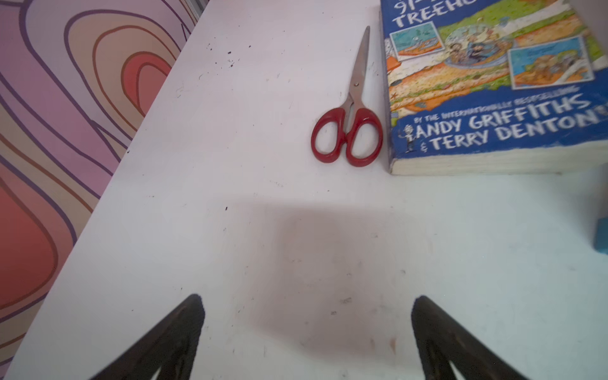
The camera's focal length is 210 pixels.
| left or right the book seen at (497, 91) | Right |
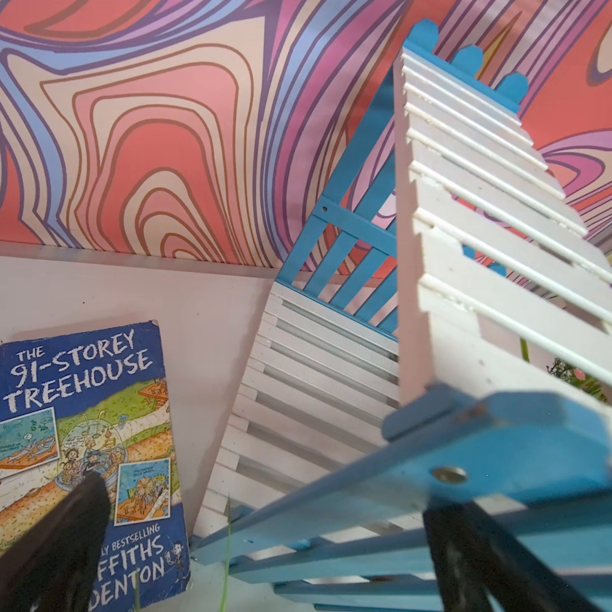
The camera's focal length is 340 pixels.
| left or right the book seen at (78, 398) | Left |
